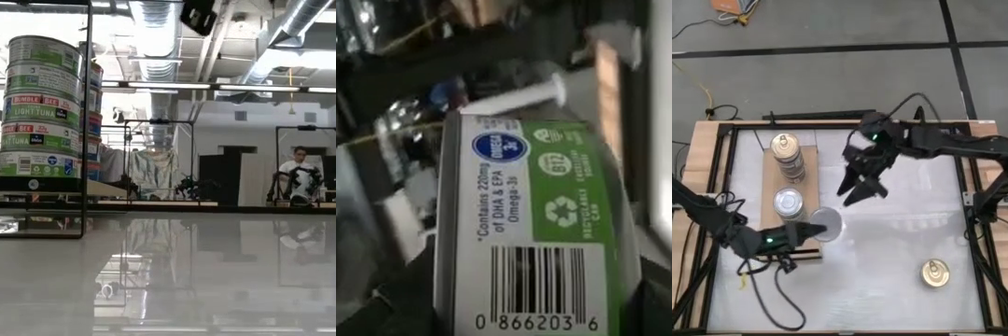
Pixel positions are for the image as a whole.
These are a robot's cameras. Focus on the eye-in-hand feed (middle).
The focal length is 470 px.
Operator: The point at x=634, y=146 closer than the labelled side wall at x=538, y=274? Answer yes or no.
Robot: No.
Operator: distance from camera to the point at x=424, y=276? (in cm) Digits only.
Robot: 8.1
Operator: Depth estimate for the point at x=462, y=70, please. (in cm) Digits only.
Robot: 57.7
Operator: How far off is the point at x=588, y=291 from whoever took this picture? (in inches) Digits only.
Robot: 3.2
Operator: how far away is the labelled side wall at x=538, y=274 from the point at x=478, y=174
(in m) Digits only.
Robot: 0.022
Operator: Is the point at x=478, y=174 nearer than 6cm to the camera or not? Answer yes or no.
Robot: No.
